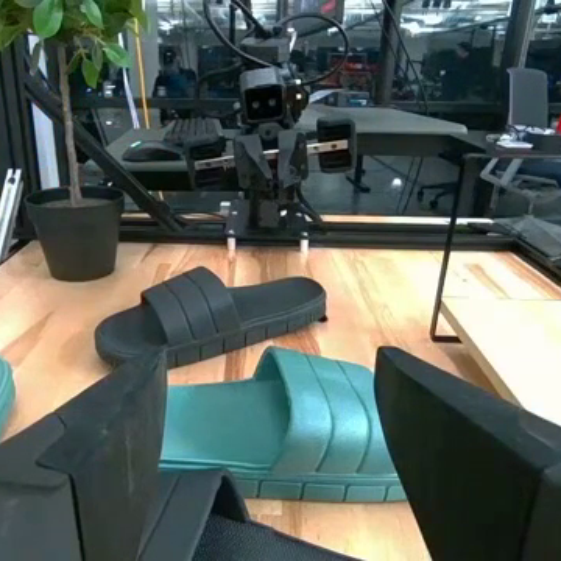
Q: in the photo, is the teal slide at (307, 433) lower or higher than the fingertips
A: lower
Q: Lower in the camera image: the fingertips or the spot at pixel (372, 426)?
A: the spot at pixel (372, 426)
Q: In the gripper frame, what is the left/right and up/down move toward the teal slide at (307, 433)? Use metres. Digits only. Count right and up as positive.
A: 0.033, -0.127
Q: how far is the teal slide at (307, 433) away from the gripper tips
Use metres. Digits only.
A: 0.194
